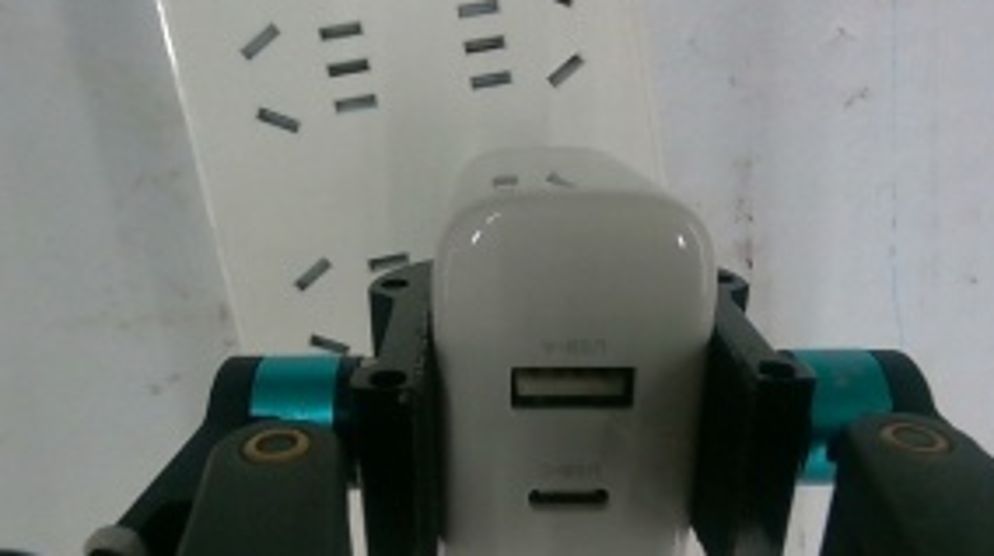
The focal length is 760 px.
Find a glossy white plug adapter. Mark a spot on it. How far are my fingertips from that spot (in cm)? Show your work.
Where the fingertips would meet: at (549, 410), depth ≈ 11.2 cm
Glossy white plug adapter: at (575, 271), depth ≈ 9.0 cm
Forward = object depth - fingertip depth = 9.0 - 11.2 = -2.2 cm
Right of the fingertips ≈ 0.1 cm
Down from the fingertips ≈ -1.8 cm
Straight-line distance = √(forward² + right² + down²) = √((-2.2)² + 0.1² + (-1.8)²) = 2.8 cm
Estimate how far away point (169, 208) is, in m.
0.165
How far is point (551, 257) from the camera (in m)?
0.090
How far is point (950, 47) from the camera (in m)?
0.183
